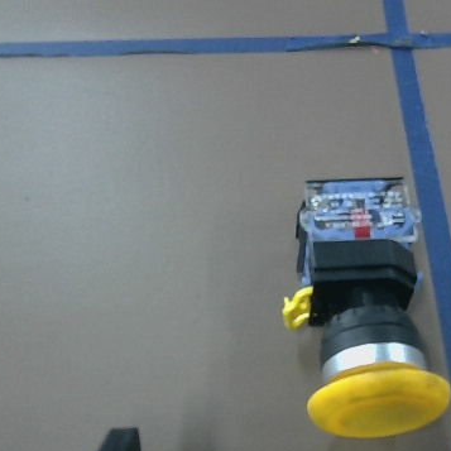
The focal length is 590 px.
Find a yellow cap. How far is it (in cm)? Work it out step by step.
Position in the image: (385, 398)
Edge pixels: (310, 414), (448, 386)
Apparent size = √((448 - 310)² + (414 - 386)²) = 141 px
True size ≈ 3.8 cm
Distance from the camera = focal length · true size / apparent size = 590 · 3.8 / 141 = 15.9 cm
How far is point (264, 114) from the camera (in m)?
0.24
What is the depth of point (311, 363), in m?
0.19
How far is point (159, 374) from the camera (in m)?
0.19
